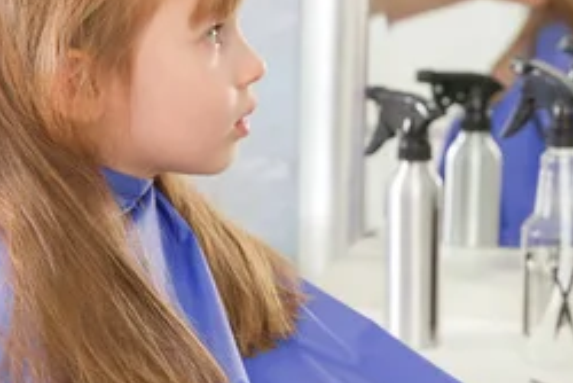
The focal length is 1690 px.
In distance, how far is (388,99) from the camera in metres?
1.77

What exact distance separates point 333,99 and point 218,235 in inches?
23.2

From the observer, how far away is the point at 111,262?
120cm

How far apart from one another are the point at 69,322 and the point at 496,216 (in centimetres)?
84

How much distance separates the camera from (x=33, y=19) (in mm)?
1185

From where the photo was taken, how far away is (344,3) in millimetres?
1919

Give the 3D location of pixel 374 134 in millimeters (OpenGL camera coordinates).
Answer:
(99, 64, -1894)

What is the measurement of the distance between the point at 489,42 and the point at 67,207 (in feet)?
2.60

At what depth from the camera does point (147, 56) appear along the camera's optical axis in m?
1.21

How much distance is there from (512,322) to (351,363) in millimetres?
606

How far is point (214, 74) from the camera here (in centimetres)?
124

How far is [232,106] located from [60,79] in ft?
0.45

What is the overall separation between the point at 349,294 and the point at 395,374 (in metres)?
0.63

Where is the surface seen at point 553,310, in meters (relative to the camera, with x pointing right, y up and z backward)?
(0.28, -0.12, -1.75)

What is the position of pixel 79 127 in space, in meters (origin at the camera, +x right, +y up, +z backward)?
(-0.15, 0.05, -1.22)

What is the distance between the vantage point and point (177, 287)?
1303 mm

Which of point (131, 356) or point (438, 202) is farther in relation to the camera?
point (438, 202)

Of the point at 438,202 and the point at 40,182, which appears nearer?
the point at 40,182

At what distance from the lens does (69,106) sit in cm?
121

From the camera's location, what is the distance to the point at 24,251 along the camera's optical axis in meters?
1.18
